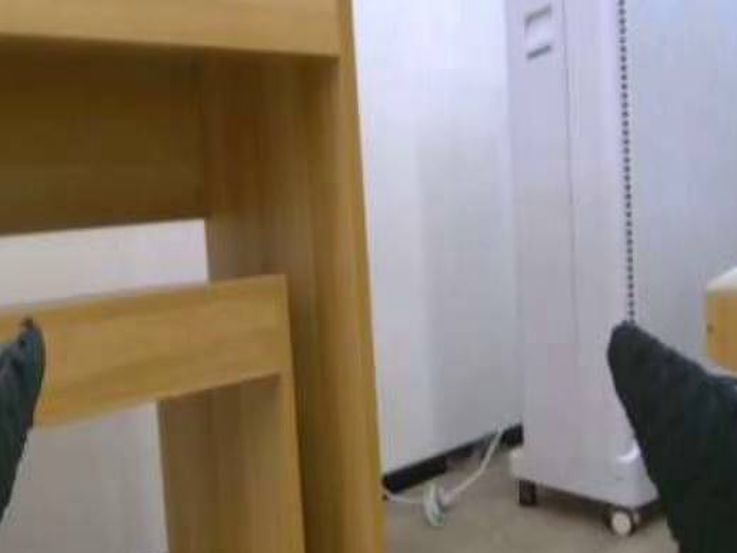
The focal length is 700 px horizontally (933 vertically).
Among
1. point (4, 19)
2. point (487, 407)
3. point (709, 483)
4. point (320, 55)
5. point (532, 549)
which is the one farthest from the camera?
point (487, 407)

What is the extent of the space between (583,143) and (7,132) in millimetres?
1049

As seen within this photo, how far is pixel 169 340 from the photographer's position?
0.756 m

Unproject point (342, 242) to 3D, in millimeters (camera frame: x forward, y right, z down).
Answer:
(874, -36, -31)

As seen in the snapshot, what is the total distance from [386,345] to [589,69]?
0.704 metres

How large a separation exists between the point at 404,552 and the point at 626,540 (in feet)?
1.478

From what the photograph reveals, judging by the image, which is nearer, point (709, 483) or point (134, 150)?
point (709, 483)

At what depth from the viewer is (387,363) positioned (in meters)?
1.829

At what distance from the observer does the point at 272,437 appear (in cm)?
86.3

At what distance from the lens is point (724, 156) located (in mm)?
1565

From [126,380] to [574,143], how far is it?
1022mm

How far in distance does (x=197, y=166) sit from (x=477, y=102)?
3.923 feet

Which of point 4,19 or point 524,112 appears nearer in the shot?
point 4,19

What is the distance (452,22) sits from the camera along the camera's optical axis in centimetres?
201.2

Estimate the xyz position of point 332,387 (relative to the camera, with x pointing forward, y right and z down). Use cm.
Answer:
(91.1, -5.0, 11.1)

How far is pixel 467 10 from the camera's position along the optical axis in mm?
2058

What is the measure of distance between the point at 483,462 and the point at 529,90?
2.772ft

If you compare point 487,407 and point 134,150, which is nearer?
point 134,150

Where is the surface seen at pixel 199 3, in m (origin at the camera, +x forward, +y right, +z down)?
(0.739, -0.182, -0.217)

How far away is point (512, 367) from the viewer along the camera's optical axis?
85.35 inches

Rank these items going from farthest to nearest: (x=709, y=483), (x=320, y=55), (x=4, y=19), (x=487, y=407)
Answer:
1. (x=487, y=407)
2. (x=320, y=55)
3. (x=4, y=19)
4. (x=709, y=483)

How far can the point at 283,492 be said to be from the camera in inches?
33.68

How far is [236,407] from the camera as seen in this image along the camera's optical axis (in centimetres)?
91.5
